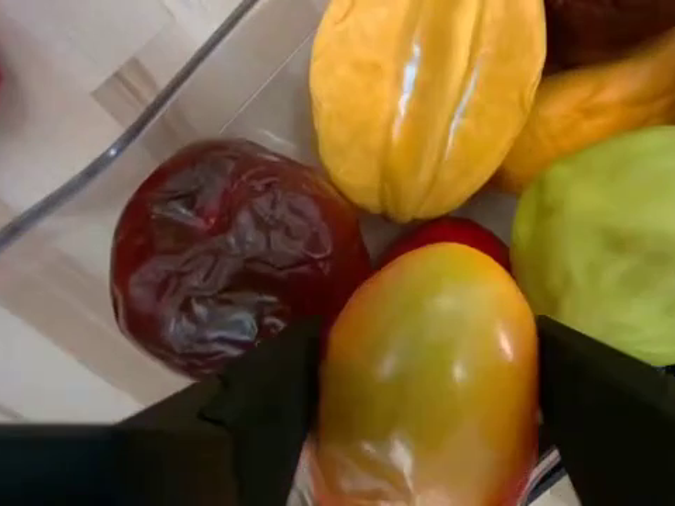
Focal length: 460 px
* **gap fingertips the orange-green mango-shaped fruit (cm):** 2.7
